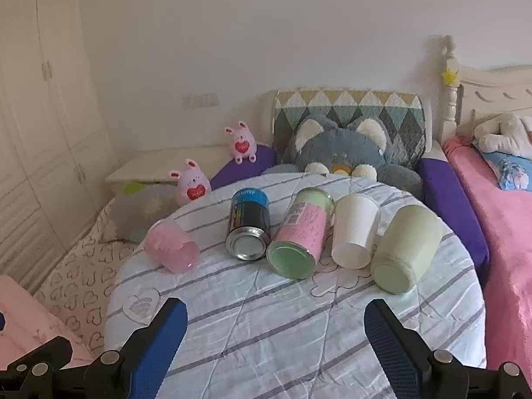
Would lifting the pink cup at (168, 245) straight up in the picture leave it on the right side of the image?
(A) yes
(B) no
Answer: (B) no
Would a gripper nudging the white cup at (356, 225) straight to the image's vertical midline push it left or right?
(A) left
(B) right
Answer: (A) left
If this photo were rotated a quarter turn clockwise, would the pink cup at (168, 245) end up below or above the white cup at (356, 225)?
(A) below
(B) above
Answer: (B) above
